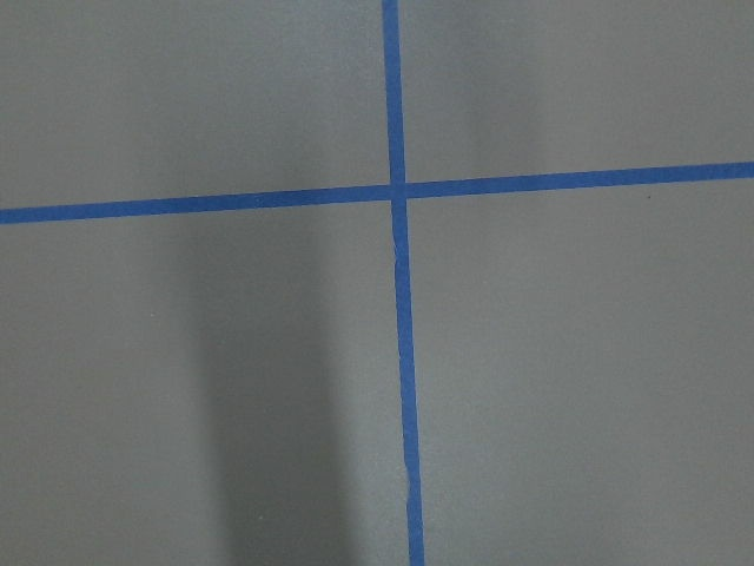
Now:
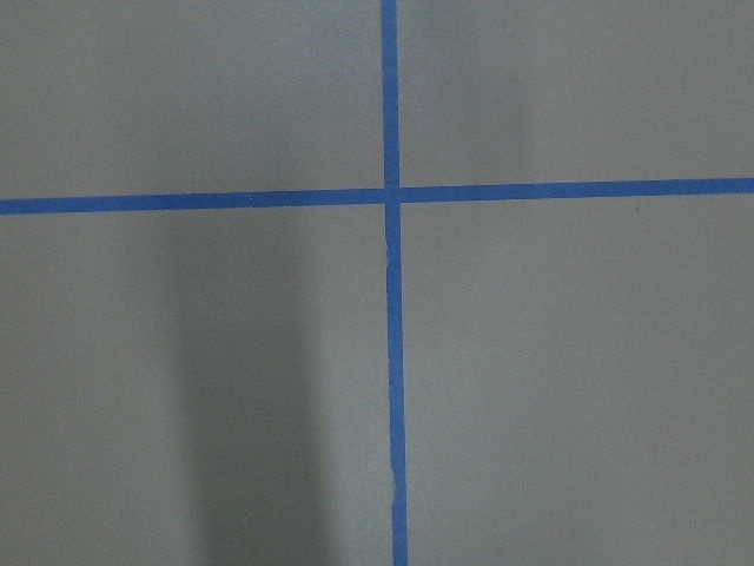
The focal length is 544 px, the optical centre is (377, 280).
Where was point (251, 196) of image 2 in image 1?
[258, 197]
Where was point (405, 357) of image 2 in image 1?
[416, 354]
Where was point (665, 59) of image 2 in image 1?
[673, 43]
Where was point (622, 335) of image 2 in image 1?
[637, 326]
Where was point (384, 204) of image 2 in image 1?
[391, 200]
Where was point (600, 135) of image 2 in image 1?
[608, 123]
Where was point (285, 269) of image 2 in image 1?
[294, 268]
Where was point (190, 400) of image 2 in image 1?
[204, 400]
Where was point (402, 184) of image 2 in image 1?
[408, 180]
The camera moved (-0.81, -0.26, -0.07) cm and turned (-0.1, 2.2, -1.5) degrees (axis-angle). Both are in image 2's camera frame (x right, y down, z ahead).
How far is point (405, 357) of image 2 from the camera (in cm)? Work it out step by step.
Same point in image 1: (416, 354)
Lens distortion: small
Corrected for the turn = (416, 354) rotated by (0.1, -2.2, 1.5) degrees = (393, 354)
Shift in x = 393 - 405 = -12 px
Pixels from centre = 393 - 377 = 16 px
Depth = (focal length · move right - pixels from centre · move ahead) / shift = (544 · (-0.81) - 16 · (-0.07)) / (-12) = (-440.64 - (-1.12)) / (-12) = -439.52 / (-12) = 36.6 cm
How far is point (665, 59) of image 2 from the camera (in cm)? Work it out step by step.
Same point in image 1: (673, 43)
Lens distortion: small
Corrected for the turn = (673, 43) rotated by (0.1, -2.2, 1.5) degrees = (653, 54)
Shift in x = 653 - 665 = -12 px
Pixels from centre = 653 - 377 = 276 px
Depth = (focal length · move right - pixels from centre · move ahead) / shift = (544 · (-0.81) - 276 · (-0.07)) / (-12) = (-440.64 - (-19.32)) / (-12) = -421.32 / (-12) = 35.1 cm
